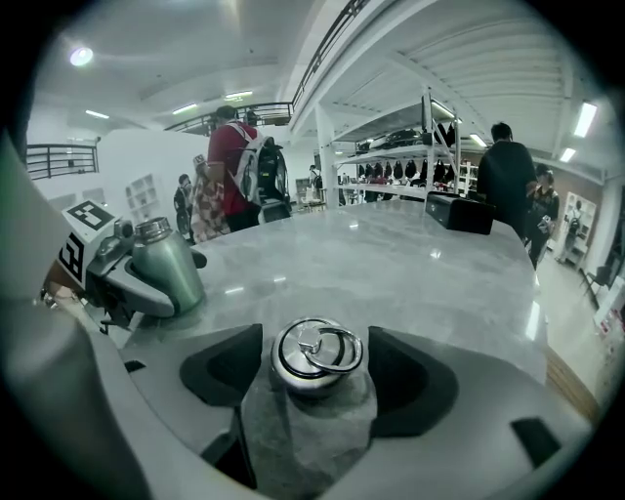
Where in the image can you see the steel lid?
[314, 357]

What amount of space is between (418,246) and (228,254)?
1.324 ft

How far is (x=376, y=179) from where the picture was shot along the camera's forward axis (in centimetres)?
230.2

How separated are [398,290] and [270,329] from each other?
0.474 ft

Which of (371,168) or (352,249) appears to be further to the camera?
(371,168)

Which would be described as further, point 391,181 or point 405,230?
point 391,181

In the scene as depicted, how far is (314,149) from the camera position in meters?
5.23

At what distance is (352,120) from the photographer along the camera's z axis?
3141 millimetres

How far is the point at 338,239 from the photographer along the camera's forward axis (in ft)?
1.03

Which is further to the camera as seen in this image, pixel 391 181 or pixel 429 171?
pixel 391 181

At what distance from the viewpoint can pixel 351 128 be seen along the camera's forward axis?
162.5 centimetres

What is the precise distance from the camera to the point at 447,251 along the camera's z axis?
0.21 metres

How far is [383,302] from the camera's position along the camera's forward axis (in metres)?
0.14

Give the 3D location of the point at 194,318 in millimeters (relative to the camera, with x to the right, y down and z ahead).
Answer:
(-146, 78, 146)

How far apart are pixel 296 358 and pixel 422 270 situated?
20.1cm

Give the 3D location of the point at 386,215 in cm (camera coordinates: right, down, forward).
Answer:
(25.5, -14.0, 47.2)

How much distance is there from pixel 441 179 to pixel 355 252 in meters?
1.95

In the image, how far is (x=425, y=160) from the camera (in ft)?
4.46
